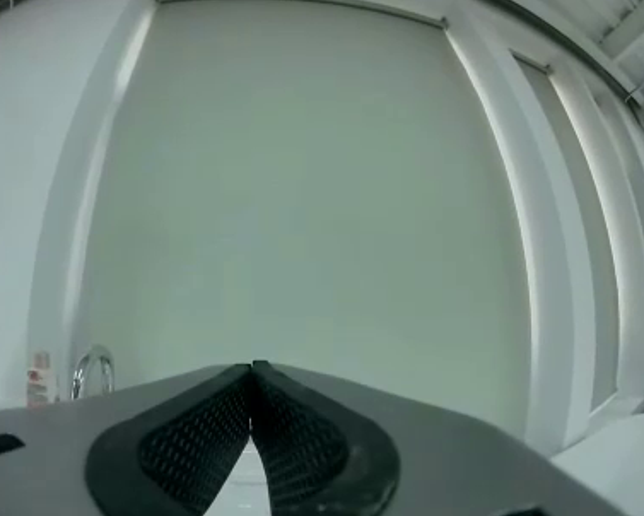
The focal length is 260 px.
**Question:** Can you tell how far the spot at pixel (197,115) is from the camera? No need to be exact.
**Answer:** The estimated depth of the spot at pixel (197,115) from the camera is 67 centimeters.

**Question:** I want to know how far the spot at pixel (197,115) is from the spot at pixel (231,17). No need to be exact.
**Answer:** The distance of the spot at pixel (197,115) from the spot at pixel (231,17) is about 59 centimeters.

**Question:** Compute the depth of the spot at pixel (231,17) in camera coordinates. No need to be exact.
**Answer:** The camera sees the spot at pixel (231,17) at a depth of 79 centimeters.

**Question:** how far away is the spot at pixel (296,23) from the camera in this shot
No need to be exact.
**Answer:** The camera is separated from the spot at pixel (296,23) by 86 centimeters.

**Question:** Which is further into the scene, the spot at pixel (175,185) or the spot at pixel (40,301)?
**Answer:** Of the spot at pixel (175,185) and the spot at pixel (40,301), the more remote from the camera is the spot at pixel (175,185).

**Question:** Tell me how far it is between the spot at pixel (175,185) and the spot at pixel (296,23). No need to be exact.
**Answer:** The spot at pixel (175,185) and the spot at pixel (296,23) are 90 centimeters apart.

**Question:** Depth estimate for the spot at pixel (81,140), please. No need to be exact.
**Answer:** Measured from the camera, the spot at pixel (81,140) is 47 centimeters away.

